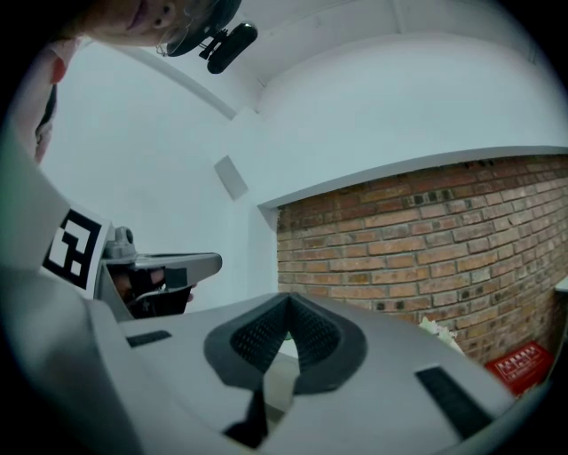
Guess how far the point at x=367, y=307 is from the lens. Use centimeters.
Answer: 45.0
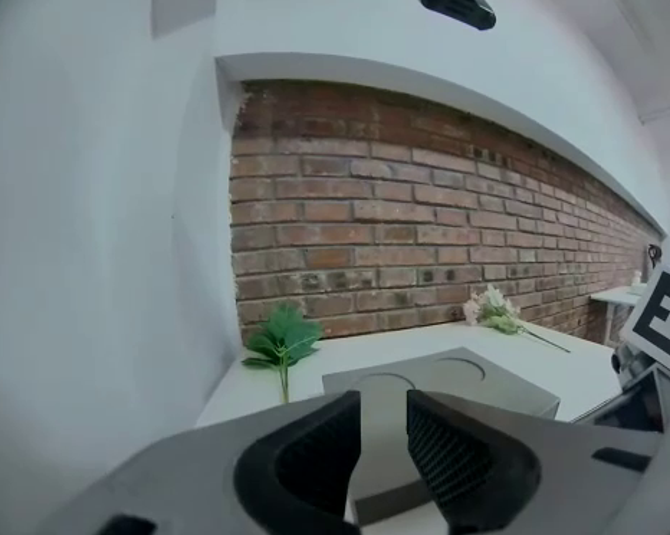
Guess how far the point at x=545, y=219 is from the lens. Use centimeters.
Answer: 62.1
